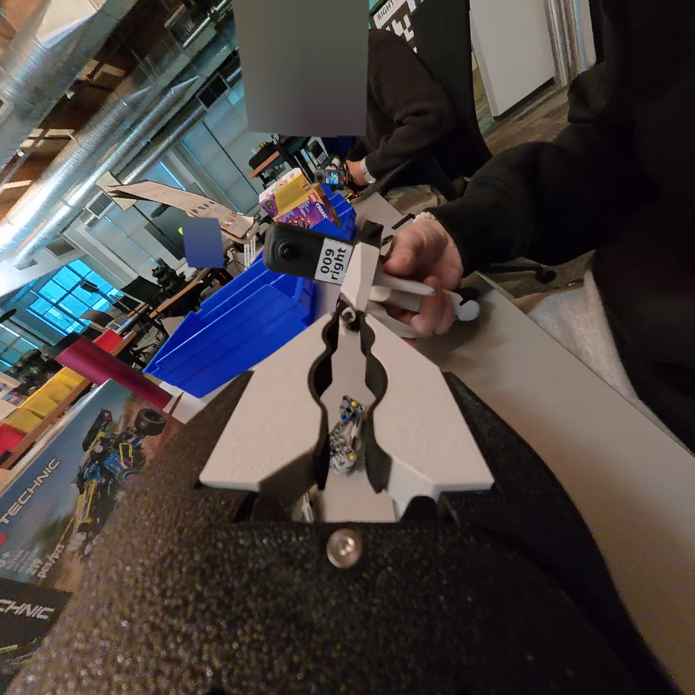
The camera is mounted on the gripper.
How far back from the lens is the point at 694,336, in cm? around 15.3 centimetres
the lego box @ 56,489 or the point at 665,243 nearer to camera the point at 665,243
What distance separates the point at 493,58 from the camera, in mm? around 2829 millimetres
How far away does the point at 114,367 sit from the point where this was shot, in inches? around 22.9 inches
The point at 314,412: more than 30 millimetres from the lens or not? yep
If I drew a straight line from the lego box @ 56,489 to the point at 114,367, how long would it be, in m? around 0.369 metres
